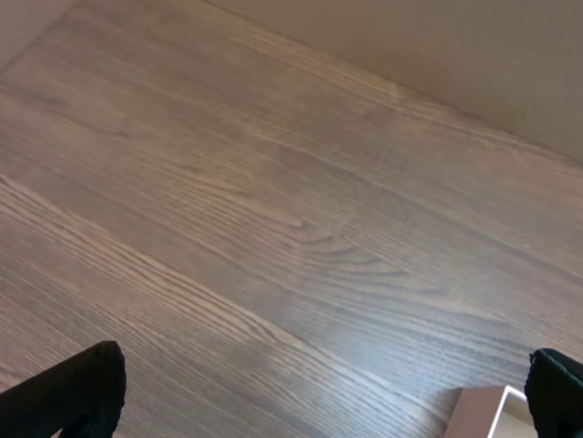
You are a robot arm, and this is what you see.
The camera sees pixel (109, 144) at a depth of 55.0 cm.
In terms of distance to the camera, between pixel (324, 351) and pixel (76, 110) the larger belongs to pixel (76, 110).
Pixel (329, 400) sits 42.2 cm from the camera.
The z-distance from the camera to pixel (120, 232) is 50.2 cm.
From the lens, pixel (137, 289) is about 47.5 cm away.
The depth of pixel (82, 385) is 8.4 cm.
